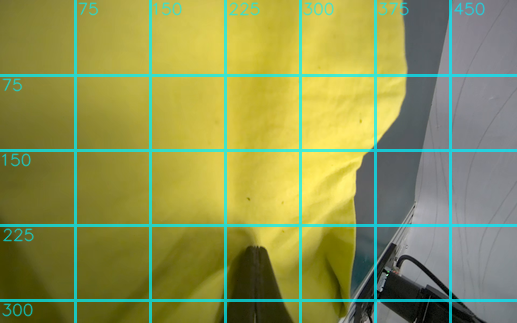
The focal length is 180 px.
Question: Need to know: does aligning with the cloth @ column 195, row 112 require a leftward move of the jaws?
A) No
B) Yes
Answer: B) Yes

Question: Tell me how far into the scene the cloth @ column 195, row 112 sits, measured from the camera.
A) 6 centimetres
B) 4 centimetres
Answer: A) 6 centimetres

